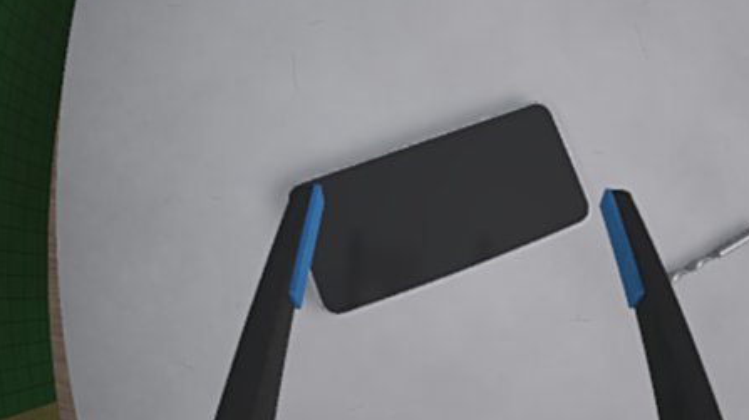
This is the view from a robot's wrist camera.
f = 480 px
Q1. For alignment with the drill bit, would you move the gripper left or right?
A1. Right

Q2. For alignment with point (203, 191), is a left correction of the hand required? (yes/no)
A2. Yes

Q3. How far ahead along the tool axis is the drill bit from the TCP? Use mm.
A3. Roughly 50 millimetres

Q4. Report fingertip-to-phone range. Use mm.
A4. Roughly 96 millimetres

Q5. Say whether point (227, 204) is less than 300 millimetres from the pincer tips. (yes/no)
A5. Yes

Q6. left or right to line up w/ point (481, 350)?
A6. Right

